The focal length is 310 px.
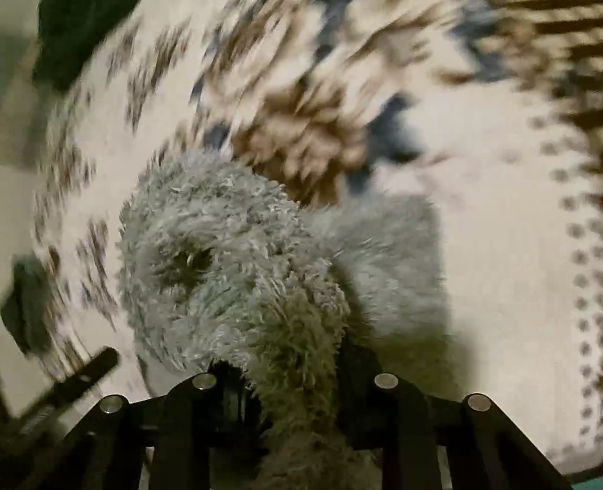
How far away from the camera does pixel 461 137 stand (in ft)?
0.508

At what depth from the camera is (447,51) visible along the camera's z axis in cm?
15.6

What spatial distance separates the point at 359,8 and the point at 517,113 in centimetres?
14.6

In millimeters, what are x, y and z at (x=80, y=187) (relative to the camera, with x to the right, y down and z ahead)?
(-401, -103, 445)

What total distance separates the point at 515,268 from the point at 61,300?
687mm

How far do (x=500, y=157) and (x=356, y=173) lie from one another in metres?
0.091

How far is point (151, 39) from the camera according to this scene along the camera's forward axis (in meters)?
0.377

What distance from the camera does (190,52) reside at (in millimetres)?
305

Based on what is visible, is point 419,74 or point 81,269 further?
point 81,269

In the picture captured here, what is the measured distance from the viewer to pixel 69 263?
1.463ft

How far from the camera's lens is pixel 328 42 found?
20.3cm

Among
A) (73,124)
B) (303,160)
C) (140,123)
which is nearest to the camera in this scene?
(303,160)

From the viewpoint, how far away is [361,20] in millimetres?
187

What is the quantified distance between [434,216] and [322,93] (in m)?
0.119

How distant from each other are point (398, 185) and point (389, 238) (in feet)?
0.107

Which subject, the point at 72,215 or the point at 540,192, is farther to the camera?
the point at 72,215

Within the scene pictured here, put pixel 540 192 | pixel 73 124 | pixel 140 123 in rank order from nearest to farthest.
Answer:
pixel 540 192
pixel 140 123
pixel 73 124

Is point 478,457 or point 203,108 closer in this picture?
point 478,457

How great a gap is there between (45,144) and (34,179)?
140mm

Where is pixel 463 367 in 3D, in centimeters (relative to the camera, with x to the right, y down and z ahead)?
(9.3, 7.0, 14.8)

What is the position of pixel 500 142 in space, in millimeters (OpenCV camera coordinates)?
(115, -58, 142)

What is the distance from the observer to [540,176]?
12.9cm

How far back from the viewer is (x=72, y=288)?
1.409ft
